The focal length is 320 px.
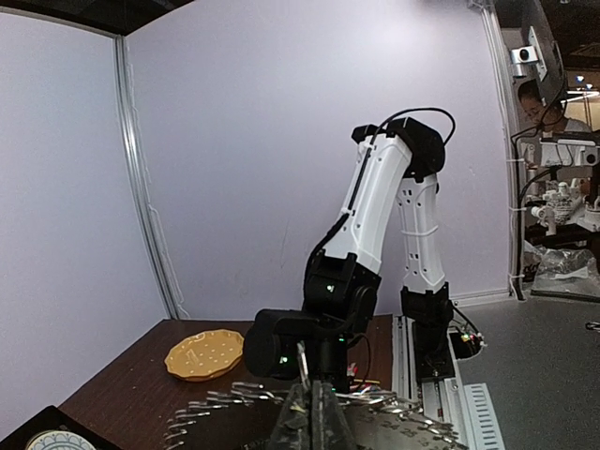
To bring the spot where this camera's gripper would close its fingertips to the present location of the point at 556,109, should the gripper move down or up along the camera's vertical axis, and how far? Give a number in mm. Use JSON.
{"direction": "up", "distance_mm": 298}

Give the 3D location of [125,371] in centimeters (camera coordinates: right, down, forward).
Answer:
(-45.2, 33.8, 63.5)

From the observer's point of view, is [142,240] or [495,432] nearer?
[495,432]

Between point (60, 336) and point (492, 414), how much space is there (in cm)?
87.7

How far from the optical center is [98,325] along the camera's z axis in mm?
675

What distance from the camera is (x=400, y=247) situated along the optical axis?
720 mm

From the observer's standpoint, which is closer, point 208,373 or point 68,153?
point 208,373

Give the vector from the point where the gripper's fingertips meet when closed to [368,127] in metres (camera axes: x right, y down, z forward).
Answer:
(0.084, -0.203, 0.332)

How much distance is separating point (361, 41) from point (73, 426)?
3.238ft

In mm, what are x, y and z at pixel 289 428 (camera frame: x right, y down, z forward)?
(-5, 47, 66)

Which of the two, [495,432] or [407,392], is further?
[407,392]

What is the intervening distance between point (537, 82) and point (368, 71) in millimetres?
403

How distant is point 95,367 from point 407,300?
760mm

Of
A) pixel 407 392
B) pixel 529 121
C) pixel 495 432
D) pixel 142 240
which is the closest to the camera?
pixel 495 432

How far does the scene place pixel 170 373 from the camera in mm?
593

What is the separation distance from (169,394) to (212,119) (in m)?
0.68

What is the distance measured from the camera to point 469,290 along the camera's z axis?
72.6 cm

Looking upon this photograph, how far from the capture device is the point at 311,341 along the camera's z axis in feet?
1.05

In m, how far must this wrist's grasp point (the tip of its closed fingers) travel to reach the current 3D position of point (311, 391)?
0.01

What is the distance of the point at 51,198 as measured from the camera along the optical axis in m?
0.58

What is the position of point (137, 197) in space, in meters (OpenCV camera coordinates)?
(-0.532, -0.114, 0.875)

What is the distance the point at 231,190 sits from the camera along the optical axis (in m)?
0.82

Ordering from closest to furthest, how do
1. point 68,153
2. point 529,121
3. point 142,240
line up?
point 529,121, point 68,153, point 142,240

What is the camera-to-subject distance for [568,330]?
0.47 meters

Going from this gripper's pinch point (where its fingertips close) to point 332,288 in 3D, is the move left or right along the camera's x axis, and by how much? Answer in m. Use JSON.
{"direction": "right", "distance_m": 0.024}

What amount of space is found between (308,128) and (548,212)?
3.112 feet

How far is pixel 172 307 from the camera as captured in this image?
0.96m
